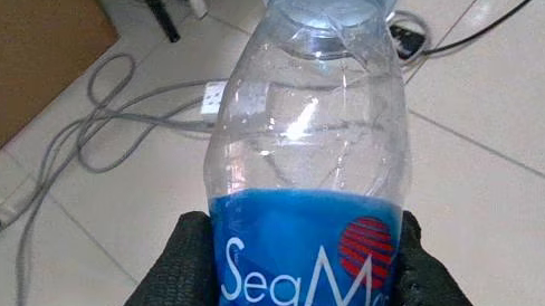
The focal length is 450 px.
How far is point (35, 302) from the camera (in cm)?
82.9
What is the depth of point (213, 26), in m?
0.995
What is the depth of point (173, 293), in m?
0.066
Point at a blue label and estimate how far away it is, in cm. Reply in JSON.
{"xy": [305, 256], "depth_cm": 6.9}
